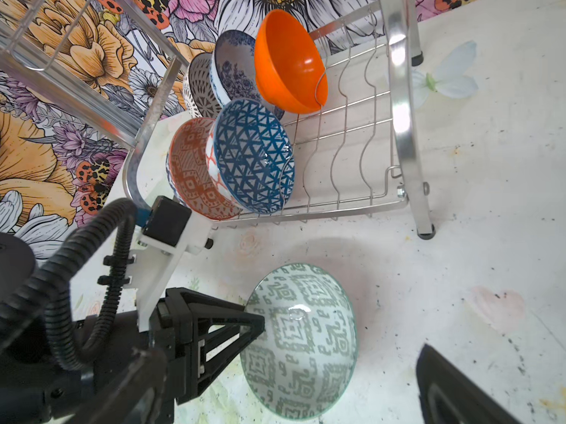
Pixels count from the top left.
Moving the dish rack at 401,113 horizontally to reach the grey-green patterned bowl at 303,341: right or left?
left
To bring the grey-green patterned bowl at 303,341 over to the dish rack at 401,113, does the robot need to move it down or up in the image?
up
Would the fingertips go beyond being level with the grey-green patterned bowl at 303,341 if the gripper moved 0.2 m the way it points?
yes
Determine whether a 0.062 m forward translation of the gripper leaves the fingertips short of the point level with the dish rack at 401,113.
yes
